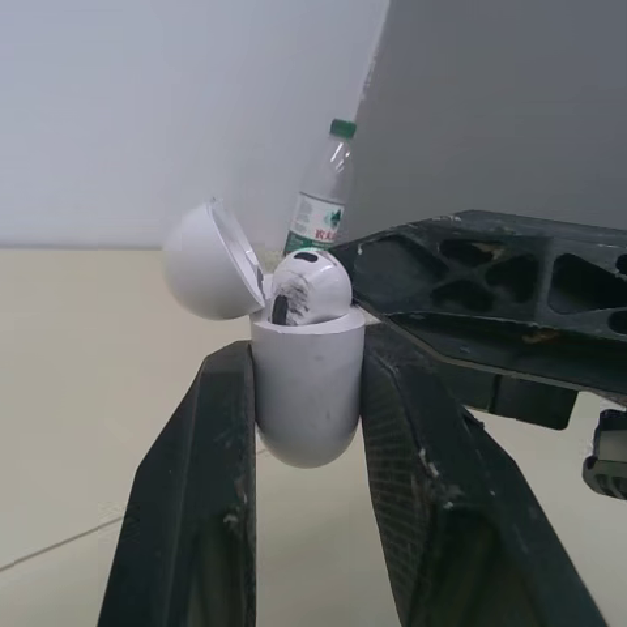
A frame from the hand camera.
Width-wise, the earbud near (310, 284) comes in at 1.3 centimeters.
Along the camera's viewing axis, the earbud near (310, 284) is 8.3 centimeters out.
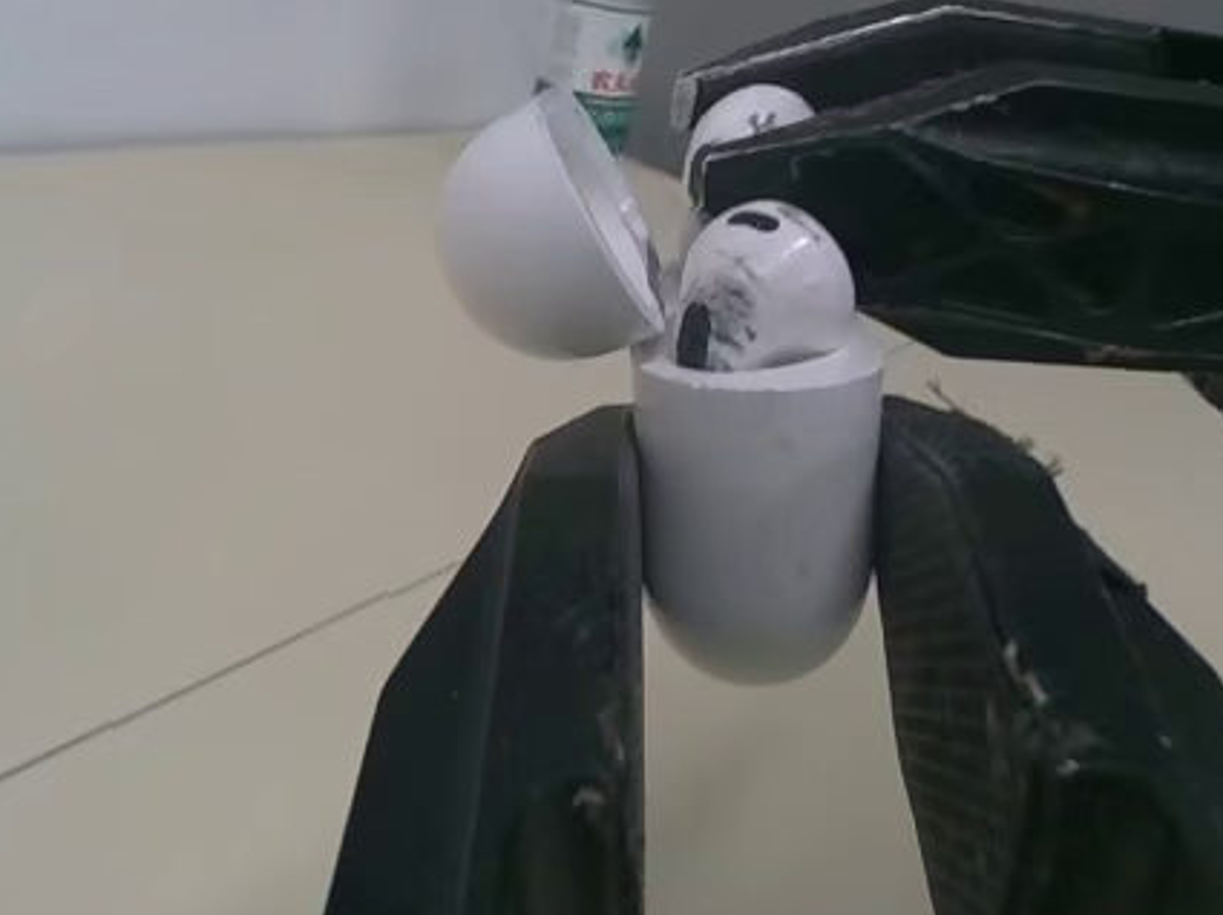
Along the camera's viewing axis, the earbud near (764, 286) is 8.3 centimeters out.
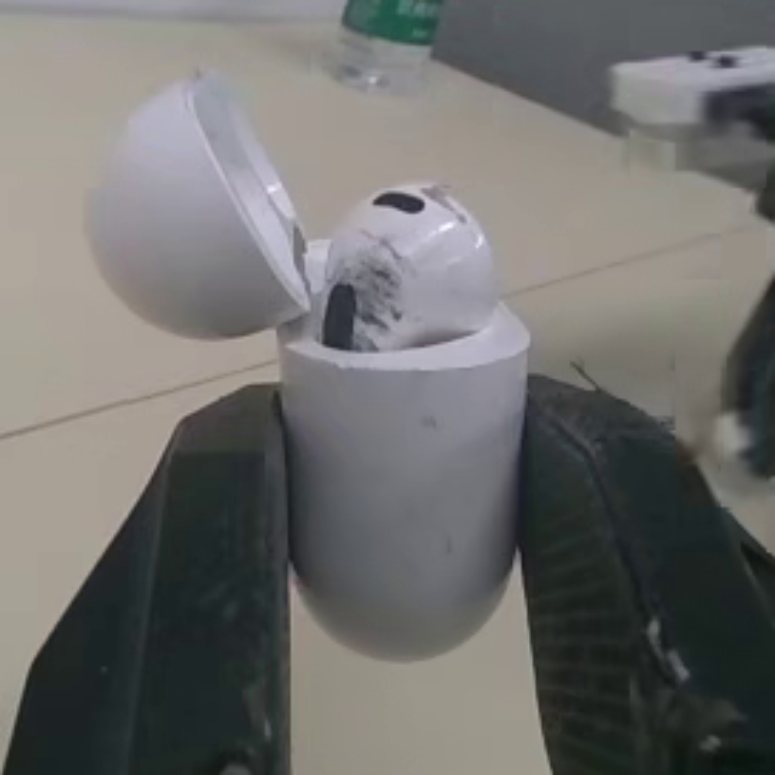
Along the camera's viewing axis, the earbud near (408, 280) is 8.5 centimeters out.
